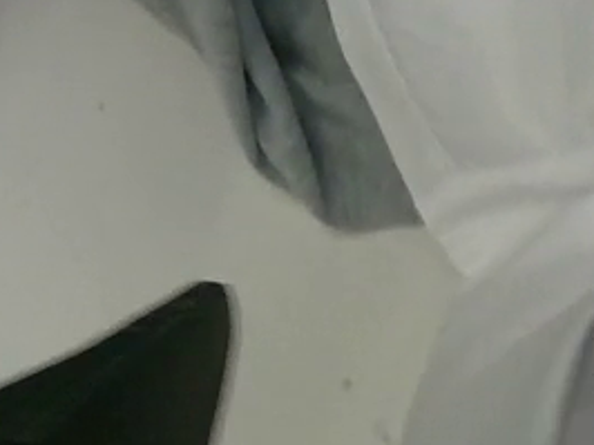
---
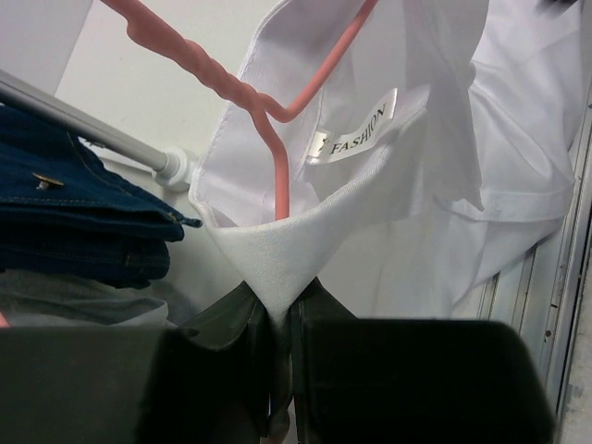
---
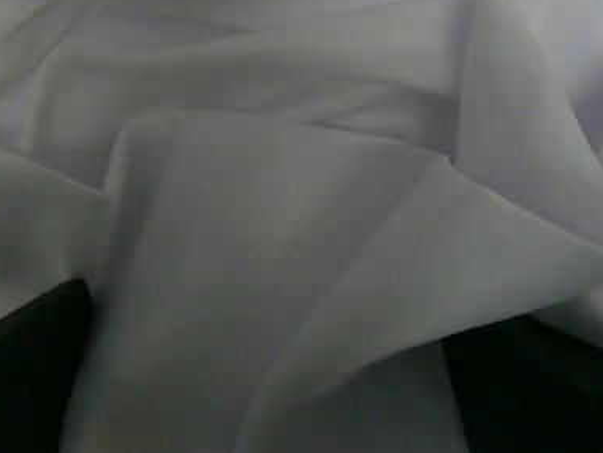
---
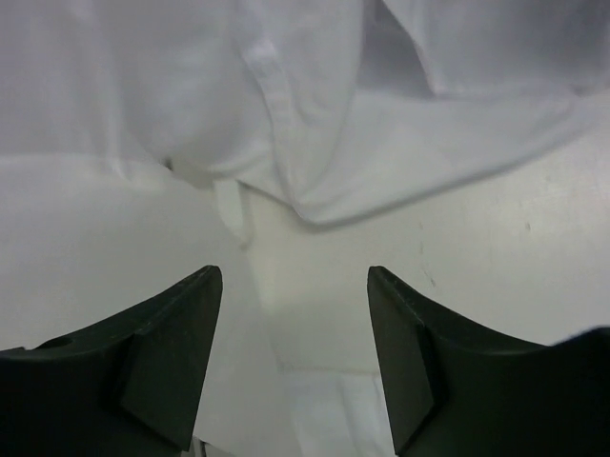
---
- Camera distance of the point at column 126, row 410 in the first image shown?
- 11.1 centimeters
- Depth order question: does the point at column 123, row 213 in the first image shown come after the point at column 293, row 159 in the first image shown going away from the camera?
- yes
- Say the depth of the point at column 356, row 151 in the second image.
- 12.5 centimeters
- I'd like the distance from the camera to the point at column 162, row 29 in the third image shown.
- 13.0 centimeters
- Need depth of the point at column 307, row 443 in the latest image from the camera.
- 38.1 centimeters
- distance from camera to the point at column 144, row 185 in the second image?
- 50.1 centimeters
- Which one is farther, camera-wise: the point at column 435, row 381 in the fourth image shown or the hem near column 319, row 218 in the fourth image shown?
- the hem near column 319, row 218 in the fourth image shown
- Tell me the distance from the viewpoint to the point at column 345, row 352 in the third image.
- 11.9 centimeters
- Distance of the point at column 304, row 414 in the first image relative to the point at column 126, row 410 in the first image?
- 21.0 centimeters
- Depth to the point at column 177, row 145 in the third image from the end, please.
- 50.3 centimeters
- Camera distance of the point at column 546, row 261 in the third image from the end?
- 35.6 centimeters
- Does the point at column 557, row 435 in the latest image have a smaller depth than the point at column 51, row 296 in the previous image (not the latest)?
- yes
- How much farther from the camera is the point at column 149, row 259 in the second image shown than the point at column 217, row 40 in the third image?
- 20.7 centimeters
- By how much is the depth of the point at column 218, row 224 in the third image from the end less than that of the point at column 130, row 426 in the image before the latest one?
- 2.6 centimeters
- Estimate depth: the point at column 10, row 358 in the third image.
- 10.3 centimeters
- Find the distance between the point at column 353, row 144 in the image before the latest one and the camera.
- 11.7 centimeters
